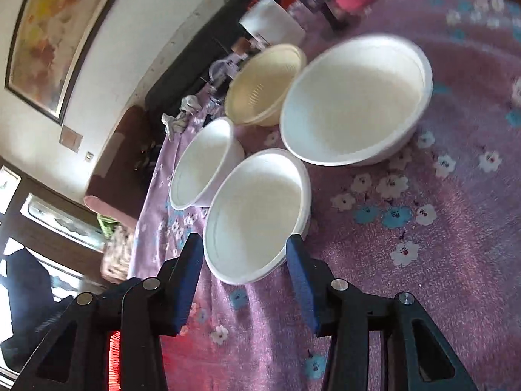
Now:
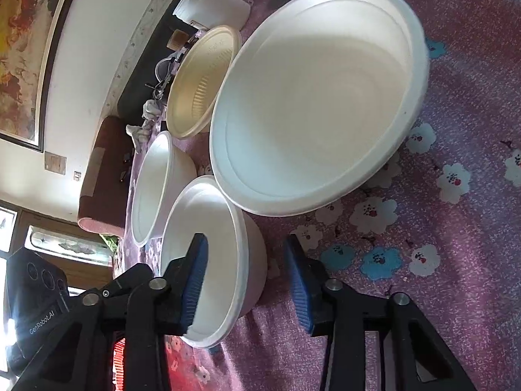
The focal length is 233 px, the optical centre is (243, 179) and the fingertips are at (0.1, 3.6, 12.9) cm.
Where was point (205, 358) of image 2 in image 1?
[226, 316]
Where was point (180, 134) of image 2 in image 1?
[239, 121]
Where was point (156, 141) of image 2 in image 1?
[210, 125]
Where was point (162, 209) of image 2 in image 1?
[217, 177]
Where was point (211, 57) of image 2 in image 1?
[270, 67]
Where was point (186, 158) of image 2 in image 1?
[237, 142]
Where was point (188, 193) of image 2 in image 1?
[250, 163]
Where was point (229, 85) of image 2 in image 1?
[297, 88]
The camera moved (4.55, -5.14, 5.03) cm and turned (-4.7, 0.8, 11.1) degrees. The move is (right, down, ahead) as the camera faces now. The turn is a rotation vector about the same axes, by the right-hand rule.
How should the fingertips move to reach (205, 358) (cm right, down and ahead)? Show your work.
Same point in image 1: (226, 316)
Lens distortion: too large to triangulate
Depth ≈ 18.5 cm
Right of the camera ≈ -3.9 cm
Down from the camera ≈ 18.6 cm
Offset = (right, down, depth) - fingertips = (-3.9, 18.6, 18.5) - (0.1, 3.6, 12.9) = (-4.0, 15.0, 5.6) cm
Between the fingers? no
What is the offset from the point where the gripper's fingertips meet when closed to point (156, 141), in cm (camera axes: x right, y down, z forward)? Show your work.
Same point in image 1: (210, 125)
Lens distortion: too large to triangulate
Depth ≈ 30.9 cm
Right of the camera ≈ -12.2 cm
Down from the camera ≈ -5.3 cm
Offset = (right, down, depth) - fingertips = (-12.2, -5.3, 30.9) - (0.1, 3.6, 12.9) = (-12.3, -8.9, 18.0) cm
Between the fingers? no
